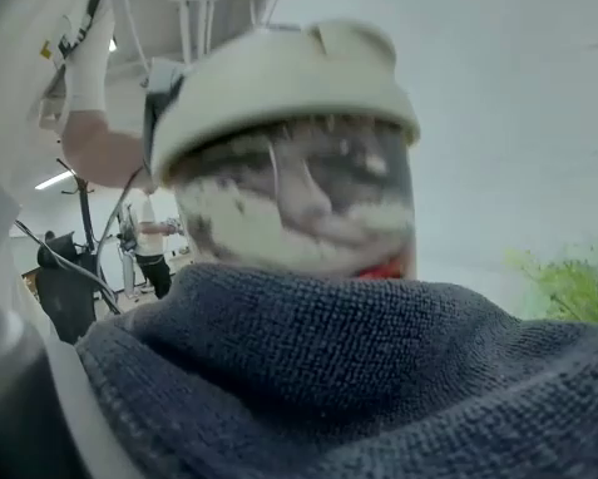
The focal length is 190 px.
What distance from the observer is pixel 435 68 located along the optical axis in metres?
0.208

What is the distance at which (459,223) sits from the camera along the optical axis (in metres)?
0.265

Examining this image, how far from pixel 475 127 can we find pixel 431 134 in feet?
0.283

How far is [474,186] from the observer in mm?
222

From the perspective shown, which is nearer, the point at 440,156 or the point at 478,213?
the point at 478,213

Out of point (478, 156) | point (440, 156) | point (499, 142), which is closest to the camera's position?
point (499, 142)

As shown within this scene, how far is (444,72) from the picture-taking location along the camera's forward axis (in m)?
0.197

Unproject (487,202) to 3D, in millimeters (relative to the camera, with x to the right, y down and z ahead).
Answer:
(297, -60, 208)

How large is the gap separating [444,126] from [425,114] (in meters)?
0.048

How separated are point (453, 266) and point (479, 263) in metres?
0.057

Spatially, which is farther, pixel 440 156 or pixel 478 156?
pixel 440 156

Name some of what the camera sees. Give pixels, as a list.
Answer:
- container (296,164)
- cloth (377,403)

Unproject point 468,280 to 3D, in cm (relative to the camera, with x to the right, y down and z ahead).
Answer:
(31.3, 8.1, 26.4)

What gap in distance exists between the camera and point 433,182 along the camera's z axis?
0.297m

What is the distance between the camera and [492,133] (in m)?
0.168

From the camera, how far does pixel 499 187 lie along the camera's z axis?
0.182m

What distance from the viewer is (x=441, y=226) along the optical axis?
30.2 cm
